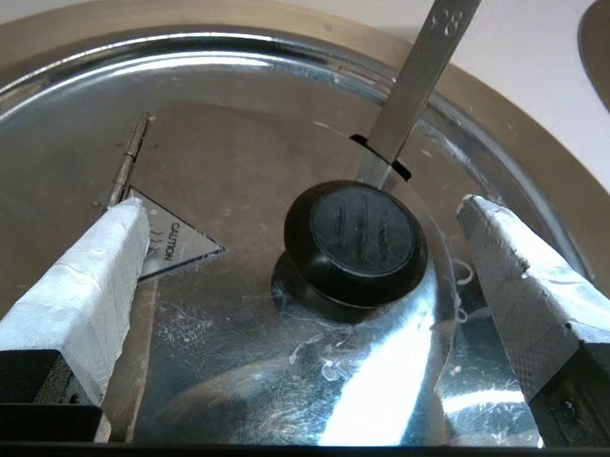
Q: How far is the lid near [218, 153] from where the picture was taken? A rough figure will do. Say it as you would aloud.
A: one hundred sixty-seven millimetres
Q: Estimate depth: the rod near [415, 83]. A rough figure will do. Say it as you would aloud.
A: one hundred sixty-two millimetres
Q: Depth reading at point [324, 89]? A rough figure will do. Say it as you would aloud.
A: two hundred millimetres
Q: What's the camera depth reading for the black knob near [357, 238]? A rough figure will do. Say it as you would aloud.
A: one hundred twenty-seven millimetres
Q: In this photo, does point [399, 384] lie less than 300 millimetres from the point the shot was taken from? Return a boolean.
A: true
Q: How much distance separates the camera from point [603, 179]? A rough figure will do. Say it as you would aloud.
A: two hundred two millimetres
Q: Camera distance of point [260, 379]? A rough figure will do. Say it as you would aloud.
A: one hundred twenty-two millimetres
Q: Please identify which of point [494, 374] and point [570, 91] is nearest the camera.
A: point [494, 374]
